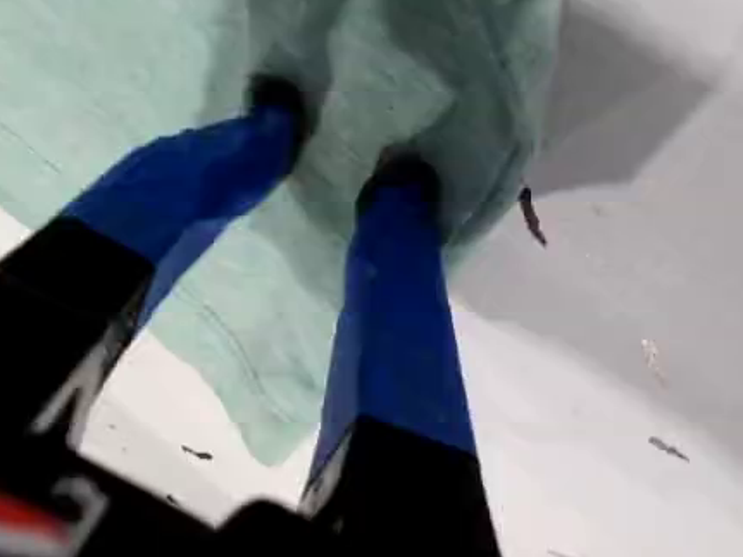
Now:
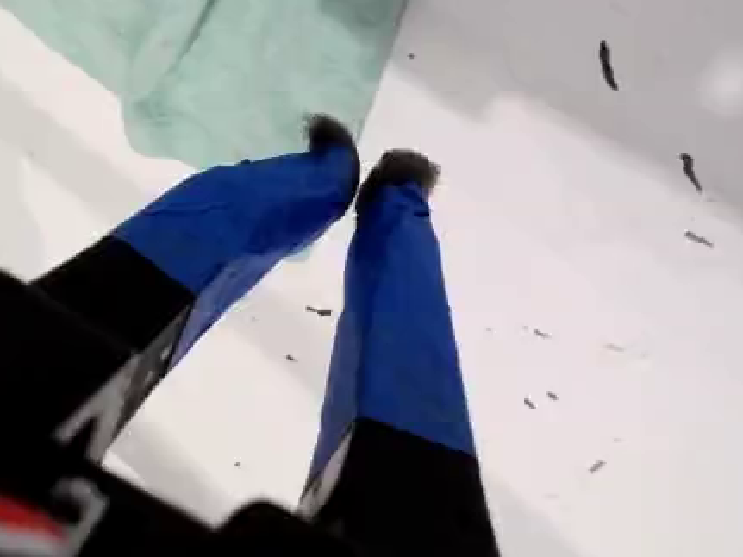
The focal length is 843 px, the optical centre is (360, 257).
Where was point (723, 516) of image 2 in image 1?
out of view
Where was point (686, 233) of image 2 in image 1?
[652, 439]
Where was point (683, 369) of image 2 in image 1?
out of view
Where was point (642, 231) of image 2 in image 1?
[592, 427]
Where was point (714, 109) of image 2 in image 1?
[686, 292]
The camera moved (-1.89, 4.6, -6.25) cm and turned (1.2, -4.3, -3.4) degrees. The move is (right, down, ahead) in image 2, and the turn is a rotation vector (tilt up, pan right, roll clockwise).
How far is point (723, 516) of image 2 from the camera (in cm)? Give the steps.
Match in image 1: out of view, so can't triangulate
Estimated depth ~ 24.6 cm
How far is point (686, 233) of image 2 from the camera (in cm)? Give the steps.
Match in image 1: (652, 439)
Lens distortion: small
Corrected for the turn = (652, 439) rotated by (-1.2, 4.3, 3.4) degrees = (714, 483)
Shift in y = 483 - 233 = 250 px
Pixels from centre = 483 - 257 = 226 px
Depth = (focal length * move down - pixels from centre * move ahead) / shift = (843 * 4.6 - 226 * (-6.25)) / 250 = (3877.8 - (-1412.5)) / 250 = 5290.3 / 250 = 21.2 cm
